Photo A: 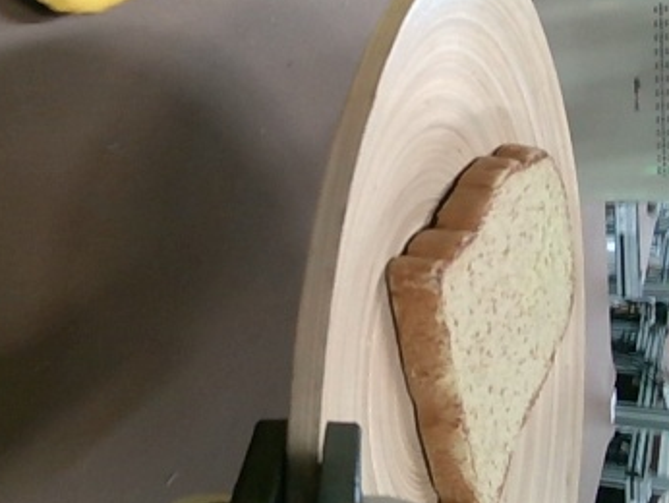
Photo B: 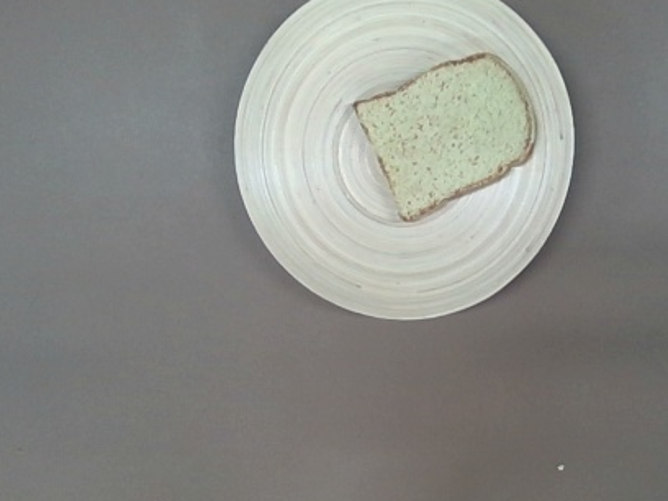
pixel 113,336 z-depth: 67.6 centimeters.
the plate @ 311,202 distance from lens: 61.2 centimeters.
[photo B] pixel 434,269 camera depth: 59.4 centimeters.
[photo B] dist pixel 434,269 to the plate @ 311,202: 13.2 centimeters.
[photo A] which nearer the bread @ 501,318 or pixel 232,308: The bread @ 501,318.
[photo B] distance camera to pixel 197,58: 63.2 centimeters.
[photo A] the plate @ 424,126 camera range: 22.7 centimeters.
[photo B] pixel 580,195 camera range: 59.0 centimeters.
